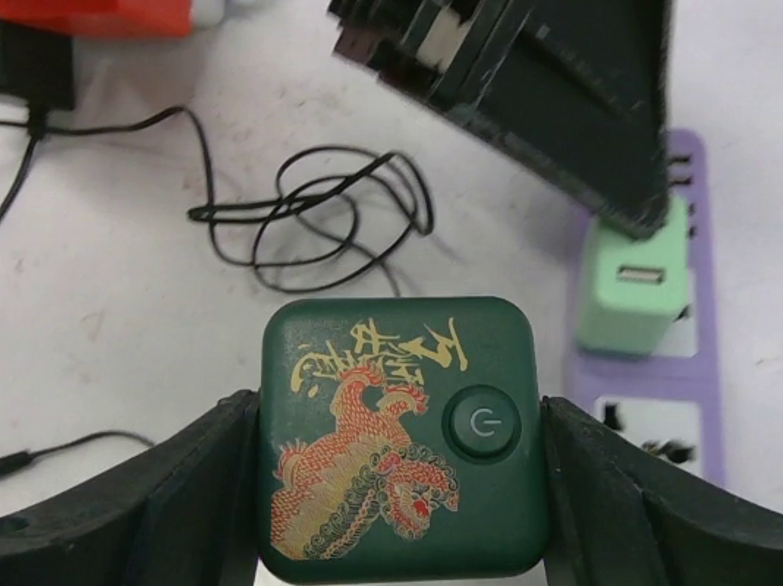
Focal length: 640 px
Question: How wide should I open the fingers to get around the dark green cube adapter seen at 402,481?
(1) 5 centimeters (2) 8 centimeters
Answer: (1) 5 centimeters

Question: How far back from the lens is the dark green cube adapter seen at 402,481?
(1) 18 centimeters (2) 12 centimeters
Answer: (2) 12 centimeters

Question: Can you tell how far the purple socket strip seen at 653,393 is from the camera?
(1) 7 centimeters (2) 12 centimeters (3) 21 centimeters
Answer: (3) 21 centimeters

Question: If you measured straight from the dark green cube adapter seen at 402,481 to the purple socket strip seen at 653,393 with a ruler, what would you get?
(1) 26 centimeters (2) 18 centimeters (3) 39 centimeters (4) 12 centimeters
Answer: (4) 12 centimeters

